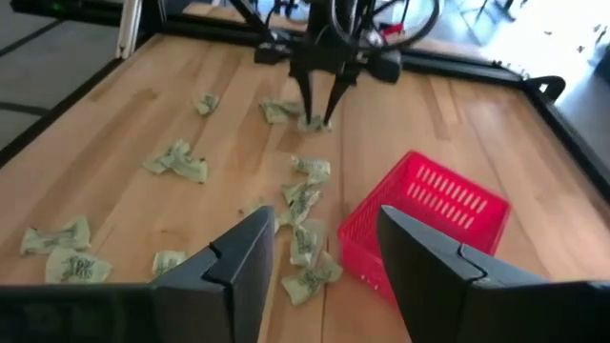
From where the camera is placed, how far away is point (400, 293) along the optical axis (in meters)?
0.087

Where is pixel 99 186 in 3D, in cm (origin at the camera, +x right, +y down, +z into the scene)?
(-22.1, 1.7, 33.3)

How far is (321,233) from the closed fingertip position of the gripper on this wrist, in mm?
212

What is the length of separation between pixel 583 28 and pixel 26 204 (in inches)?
169.40

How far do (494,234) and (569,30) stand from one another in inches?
161.16

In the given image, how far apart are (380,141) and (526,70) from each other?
401 millimetres

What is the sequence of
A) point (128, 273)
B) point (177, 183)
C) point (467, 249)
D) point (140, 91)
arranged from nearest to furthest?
point (467, 249), point (128, 273), point (177, 183), point (140, 91)

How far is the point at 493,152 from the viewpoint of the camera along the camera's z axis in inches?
17.65

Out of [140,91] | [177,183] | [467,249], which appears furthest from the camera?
[140,91]

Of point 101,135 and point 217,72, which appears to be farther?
point 217,72

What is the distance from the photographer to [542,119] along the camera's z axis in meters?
0.531

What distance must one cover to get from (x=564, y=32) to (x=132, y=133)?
4.244 m

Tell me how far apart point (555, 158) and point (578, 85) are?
288.5 cm

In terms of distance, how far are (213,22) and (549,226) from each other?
0.658 meters

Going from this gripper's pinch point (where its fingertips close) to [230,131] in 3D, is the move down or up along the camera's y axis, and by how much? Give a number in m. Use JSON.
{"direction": "up", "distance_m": 0.070}

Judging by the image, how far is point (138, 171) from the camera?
35.4 centimetres

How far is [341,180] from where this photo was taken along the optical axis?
37.7 centimetres

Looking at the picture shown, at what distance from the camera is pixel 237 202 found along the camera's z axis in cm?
33.7

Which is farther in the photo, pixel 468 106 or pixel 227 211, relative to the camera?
pixel 468 106

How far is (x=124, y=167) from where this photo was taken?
13.97 inches

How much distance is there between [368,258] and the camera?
25.4 centimetres

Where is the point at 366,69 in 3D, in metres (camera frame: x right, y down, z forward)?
(0.078, -0.126, 0.387)

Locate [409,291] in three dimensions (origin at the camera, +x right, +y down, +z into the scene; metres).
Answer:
(0.028, 0.032, 0.082)

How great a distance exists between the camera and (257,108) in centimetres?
46.5

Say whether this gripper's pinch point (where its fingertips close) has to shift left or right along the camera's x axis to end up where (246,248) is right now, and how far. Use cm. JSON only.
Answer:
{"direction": "left", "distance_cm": 2.4}

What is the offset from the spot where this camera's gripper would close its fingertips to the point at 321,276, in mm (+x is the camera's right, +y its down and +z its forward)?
(5, 77, 168)

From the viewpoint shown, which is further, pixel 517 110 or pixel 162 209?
pixel 517 110
